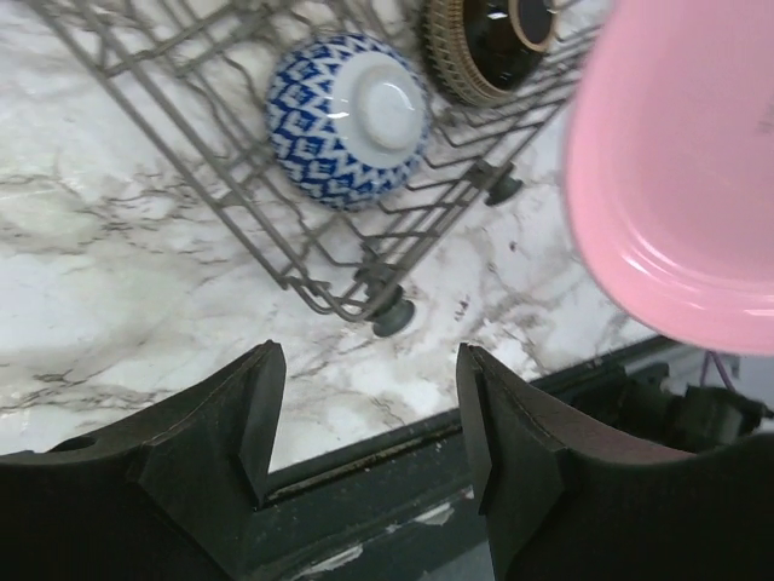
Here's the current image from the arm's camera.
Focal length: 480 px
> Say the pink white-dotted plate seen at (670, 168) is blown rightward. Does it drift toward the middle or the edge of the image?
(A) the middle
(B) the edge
(B)
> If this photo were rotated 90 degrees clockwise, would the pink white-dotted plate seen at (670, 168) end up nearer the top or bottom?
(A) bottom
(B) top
(A)
